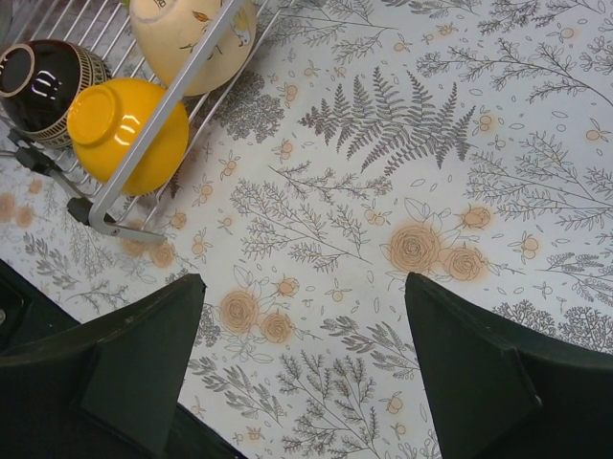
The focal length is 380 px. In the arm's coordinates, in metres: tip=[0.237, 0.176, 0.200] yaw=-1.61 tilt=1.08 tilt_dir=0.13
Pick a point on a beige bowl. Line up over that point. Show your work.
Beige bowl: at (169, 28)
Where the gripper would land: (371, 293)
Error right in the picture ≈ -0.137 m
Error up in the picture ≈ 0.205 m
Picture right, in the arm's axes = (cos(yaw), sin(yaw)) = (cos(-1.61), sin(-1.61)) = (-0.039, -0.999)
Picture up, in the arm's axes = (-sin(yaw), cos(yaw)) = (0.999, -0.039)
Move = error right × picture right + error up × picture up = -0.137 × (-0.039, -0.999) + 0.205 × (0.999, -0.039) = (0.210, 0.129) m
New position = tip + move = (0.237, 0.176) + (0.210, 0.129) = (0.447, 0.305) m
Length of the move = √(0.210² + 0.129²) = 0.246 m
Already lined up (within 0.02 m)? 0.246 ≥ 0.02, so no
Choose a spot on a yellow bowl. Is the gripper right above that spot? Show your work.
Yellow bowl: at (109, 112)
Where the gripper would land: (371, 293)
Error right in the picture ≈ -0.193 m
Error up in the picture ≈ 0.145 m
Picture right, in the arm's axes = (cos(yaw), sin(yaw)) = (cos(-1.61), sin(-1.61)) = (-0.039, -0.999)
Picture up, in the arm's axes = (-sin(yaw), cos(yaw)) = (0.999, -0.039)
Move = error right × picture right + error up × picture up = -0.193 × (-0.039, -0.999) + 0.145 × (0.999, -0.039) = (0.152, 0.187) m
New position = tip + move = (0.237, 0.176) + (0.152, 0.187) = (0.389, 0.363) m
Length of the move = √(0.152² + 0.187²) = 0.241 m
Lined up (within 0.02 m)? 0.241 ≥ 0.02, so no
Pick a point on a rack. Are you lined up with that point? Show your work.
Rack: at (34, 158)
Where the gripper would land: (371, 293)
Error right in the picture ≈ -0.299 m
Error up in the picture ≈ 0.125 m
Picture right, in the arm's axes = (cos(yaw), sin(yaw)) = (cos(-1.61), sin(-1.61)) = (-0.039, -0.999)
Picture up, in the arm's axes = (-sin(yaw), cos(yaw)) = (0.999, -0.039)
Move = error right × picture right + error up × picture up = -0.299 × (-0.039, -0.999) + 0.125 × (0.999, -0.039) = (0.137, 0.294) m
New position = tip + move = (0.237, 0.176) + (0.137, 0.294) = (0.374, 0.470) m
Length of the move = √(0.137² + 0.294²) = 0.324 m
Lined up (within 0.02 m)? 0.324 ≥ 0.02, so no
